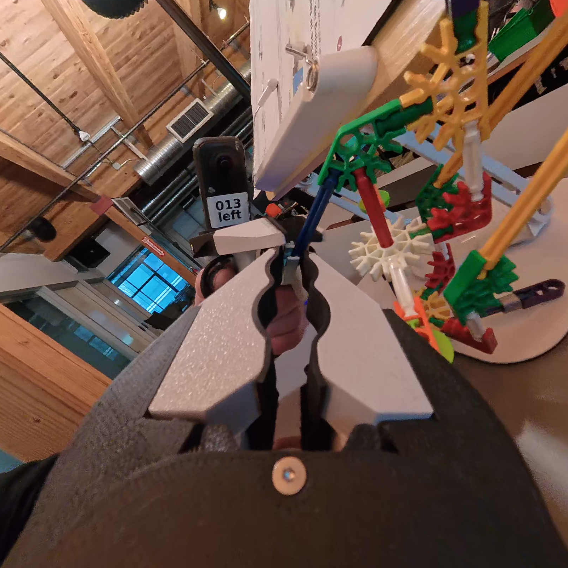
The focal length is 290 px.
depth from camera for the point at [235, 204]
Answer in centimetres.
27.4 cm
I want the one farther from the camera, the point at [346, 412] or the point at [271, 223].
the point at [271, 223]
depth check: the point at [423, 492] vs the point at [375, 245], which is farther
the point at [375, 245]
How far is the point at [375, 245] to the point at [271, 223], in centimetres?
5.6 cm
